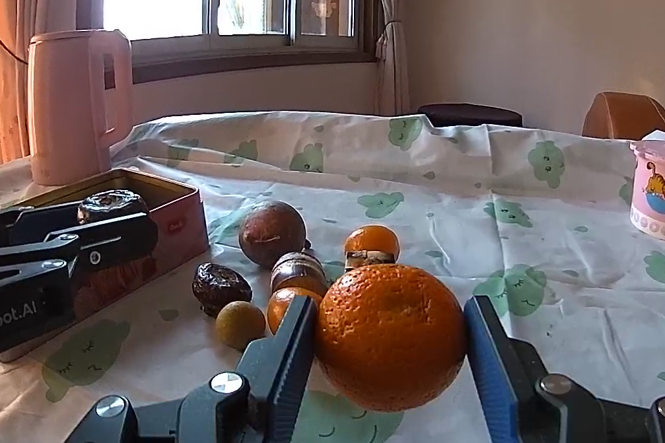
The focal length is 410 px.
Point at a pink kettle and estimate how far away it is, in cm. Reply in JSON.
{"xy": [69, 107], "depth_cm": 41.9}
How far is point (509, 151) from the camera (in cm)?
45.7
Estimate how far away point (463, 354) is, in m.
0.105
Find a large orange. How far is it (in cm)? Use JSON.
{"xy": [391, 343], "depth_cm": 9.8}
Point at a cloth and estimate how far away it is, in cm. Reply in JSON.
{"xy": [487, 203], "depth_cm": 40.5}
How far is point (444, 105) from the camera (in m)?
2.346
